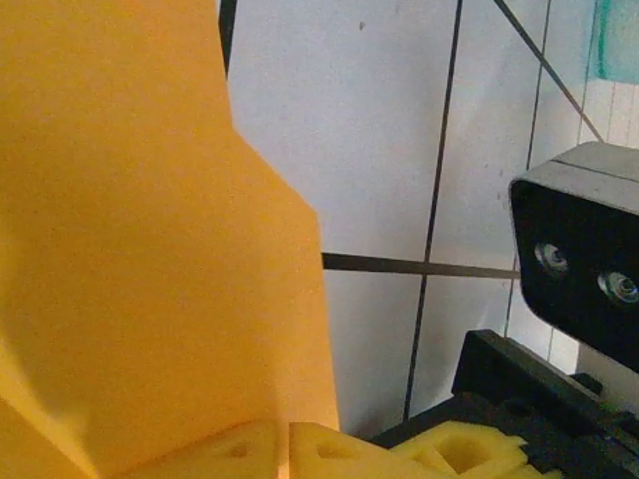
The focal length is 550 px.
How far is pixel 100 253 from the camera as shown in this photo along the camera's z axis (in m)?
0.079

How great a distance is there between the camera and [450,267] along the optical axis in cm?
19.7

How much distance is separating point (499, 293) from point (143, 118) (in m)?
0.200

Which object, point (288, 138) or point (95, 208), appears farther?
point (288, 138)

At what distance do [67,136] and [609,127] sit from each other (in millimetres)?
436

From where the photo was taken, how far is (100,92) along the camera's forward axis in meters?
0.077

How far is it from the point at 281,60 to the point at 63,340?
0.068m

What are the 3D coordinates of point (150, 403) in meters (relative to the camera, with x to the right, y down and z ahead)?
(-0.028, 0.027, 0.088)

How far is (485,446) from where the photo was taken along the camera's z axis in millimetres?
132

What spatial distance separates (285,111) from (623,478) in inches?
4.15

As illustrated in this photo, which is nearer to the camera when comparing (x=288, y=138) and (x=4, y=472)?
(x=4, y=472)

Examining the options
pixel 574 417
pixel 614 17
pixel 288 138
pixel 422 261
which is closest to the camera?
pixel 288 138

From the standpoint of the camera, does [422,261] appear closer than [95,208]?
No

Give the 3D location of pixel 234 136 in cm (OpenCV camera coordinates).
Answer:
(-1.6, -1.9, 10.0)

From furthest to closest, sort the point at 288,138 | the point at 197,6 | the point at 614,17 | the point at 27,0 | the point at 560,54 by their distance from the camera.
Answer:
1. the point at 614,17
2. the point at 560,54
3. the point at 288,138
4. the point at 197,6
5. the point at 27,0

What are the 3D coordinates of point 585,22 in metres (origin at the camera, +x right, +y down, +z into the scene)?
(0.151, -0.124, 0.327)

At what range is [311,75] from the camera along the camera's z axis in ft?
0.391

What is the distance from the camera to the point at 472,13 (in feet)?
0.619

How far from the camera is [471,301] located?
218 mm

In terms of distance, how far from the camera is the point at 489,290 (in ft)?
0.775

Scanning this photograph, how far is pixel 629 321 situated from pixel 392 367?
0.223ft

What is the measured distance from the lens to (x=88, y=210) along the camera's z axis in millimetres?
77

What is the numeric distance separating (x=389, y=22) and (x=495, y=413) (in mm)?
104
